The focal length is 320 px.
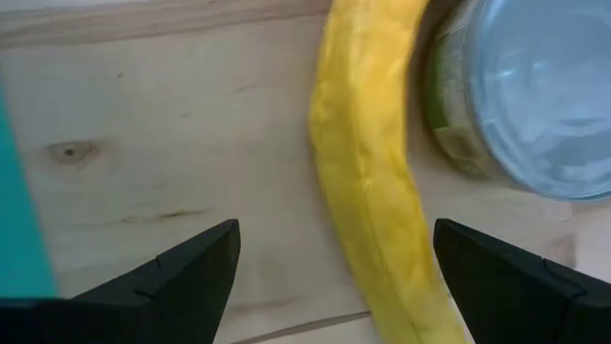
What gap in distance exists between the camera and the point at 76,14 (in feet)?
0.350

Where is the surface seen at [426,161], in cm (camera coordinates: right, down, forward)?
(4.9, -0.4, 12.8)

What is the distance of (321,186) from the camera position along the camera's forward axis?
0.123 meters

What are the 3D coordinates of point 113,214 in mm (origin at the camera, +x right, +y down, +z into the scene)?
(-69, 15, 114)

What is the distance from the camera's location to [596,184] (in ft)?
0.332

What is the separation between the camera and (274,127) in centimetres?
11.9

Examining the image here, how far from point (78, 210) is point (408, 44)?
12.2cm

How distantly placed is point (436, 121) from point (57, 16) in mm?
135

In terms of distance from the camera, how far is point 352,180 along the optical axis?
95 millimetres

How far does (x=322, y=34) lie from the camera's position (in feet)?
0.388

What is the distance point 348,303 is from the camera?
12.9 cm

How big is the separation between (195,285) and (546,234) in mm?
150

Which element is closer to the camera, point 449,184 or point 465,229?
point 465,229

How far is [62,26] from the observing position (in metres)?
0.107

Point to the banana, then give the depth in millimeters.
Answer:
(371,182), 91 millimeters

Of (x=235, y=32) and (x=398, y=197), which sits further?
(x=235, y=32)

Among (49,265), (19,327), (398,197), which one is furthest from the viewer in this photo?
(49,265)

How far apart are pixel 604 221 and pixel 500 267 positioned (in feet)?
0.377

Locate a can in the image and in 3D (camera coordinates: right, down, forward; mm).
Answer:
(528, 89), at (71, -26, 99)
